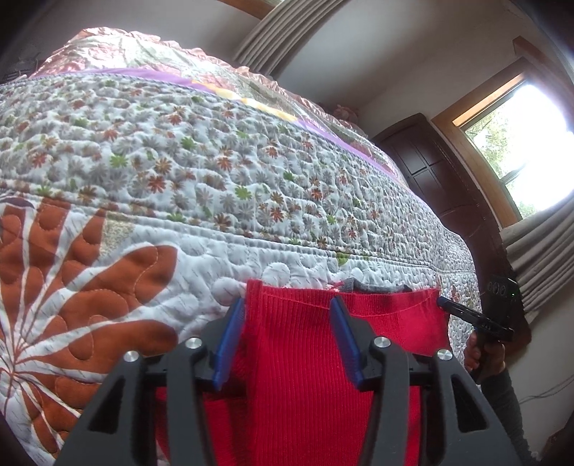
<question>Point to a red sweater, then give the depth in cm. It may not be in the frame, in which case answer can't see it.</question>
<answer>[312, 358], 13.6 cm</answer>
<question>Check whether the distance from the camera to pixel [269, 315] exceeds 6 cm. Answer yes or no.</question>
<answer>Yes.</answer>
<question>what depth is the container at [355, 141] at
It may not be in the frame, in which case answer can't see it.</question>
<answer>can't see it</answer>
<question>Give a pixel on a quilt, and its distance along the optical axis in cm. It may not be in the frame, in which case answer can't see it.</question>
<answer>[179, 179], 13.5 cm</answer>
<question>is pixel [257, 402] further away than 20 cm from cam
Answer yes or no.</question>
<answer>No.</answer>
